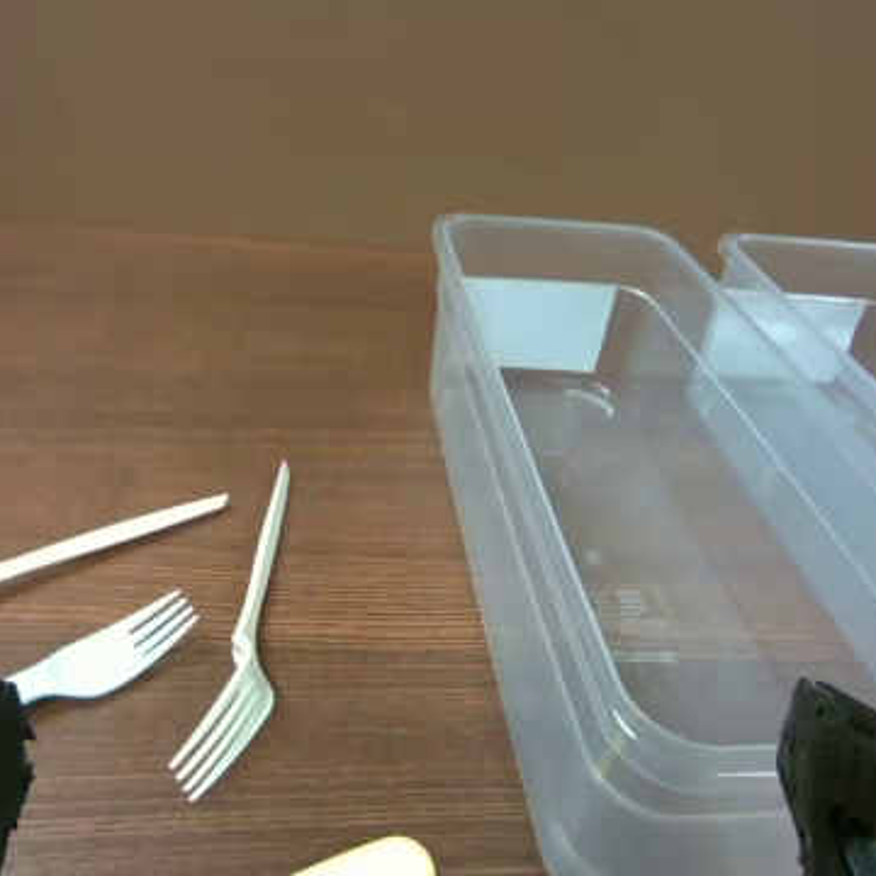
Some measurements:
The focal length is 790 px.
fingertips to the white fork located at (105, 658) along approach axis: 5.9 in
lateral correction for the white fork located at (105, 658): left
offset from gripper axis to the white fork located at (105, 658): 4.3 in to the left, 4.9 in down
